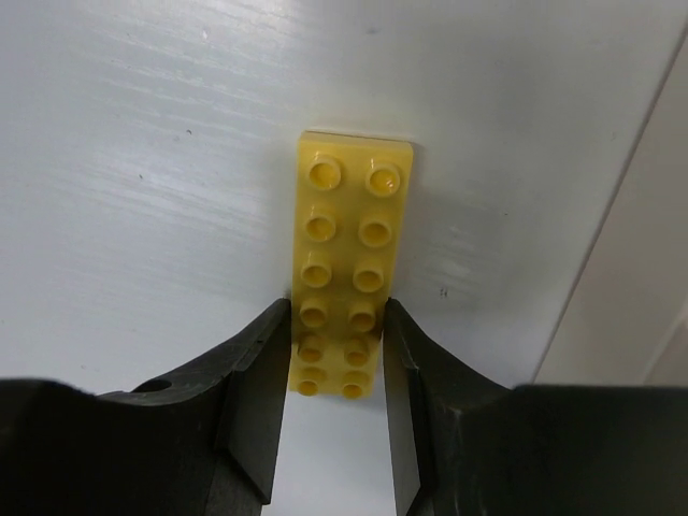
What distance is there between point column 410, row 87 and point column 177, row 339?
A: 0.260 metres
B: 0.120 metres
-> B
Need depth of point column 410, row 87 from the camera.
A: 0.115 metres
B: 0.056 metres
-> A
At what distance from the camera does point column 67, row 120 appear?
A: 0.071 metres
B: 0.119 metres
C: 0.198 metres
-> B
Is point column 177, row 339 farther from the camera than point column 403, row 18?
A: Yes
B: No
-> A
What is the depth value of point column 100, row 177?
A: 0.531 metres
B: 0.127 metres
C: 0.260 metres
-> B
